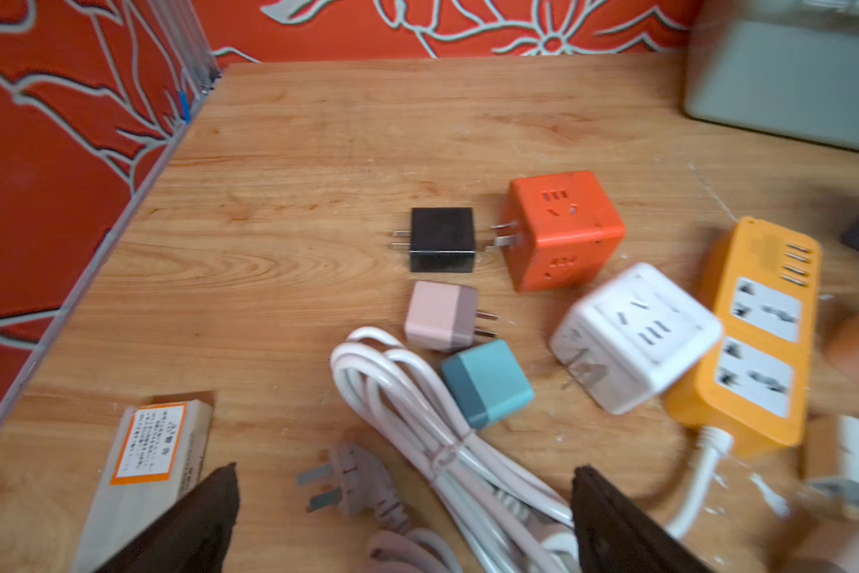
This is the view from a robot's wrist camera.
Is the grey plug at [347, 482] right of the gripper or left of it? Left.
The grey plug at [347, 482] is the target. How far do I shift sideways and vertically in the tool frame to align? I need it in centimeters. 2.7 centimeters to the left, then 7.2 centimeters down.
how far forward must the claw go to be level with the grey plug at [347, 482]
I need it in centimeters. 5.1 centimeters.
